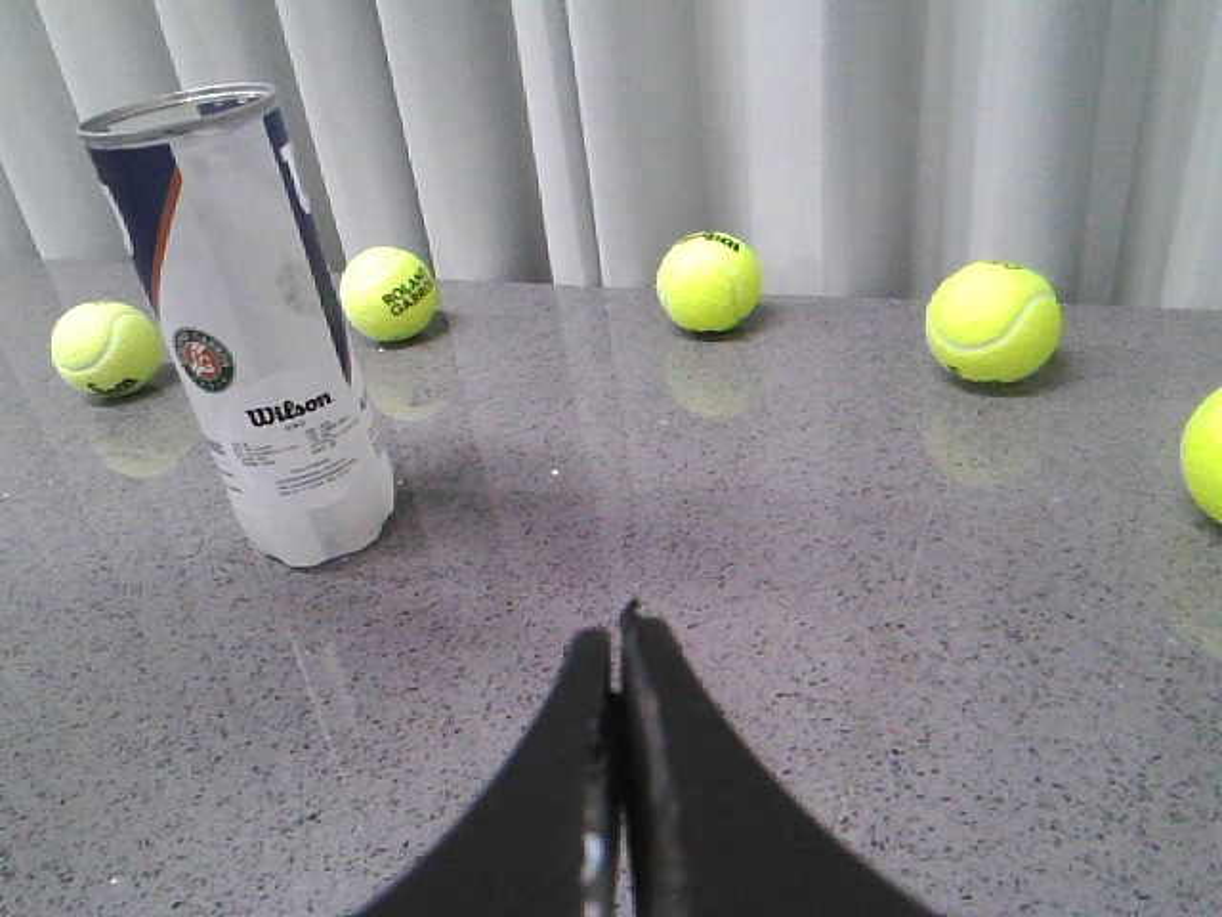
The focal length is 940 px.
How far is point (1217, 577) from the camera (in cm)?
37.1
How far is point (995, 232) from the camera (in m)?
0.608
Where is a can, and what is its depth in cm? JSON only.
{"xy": [197, 170], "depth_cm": 34.0}
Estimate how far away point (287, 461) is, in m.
0.408
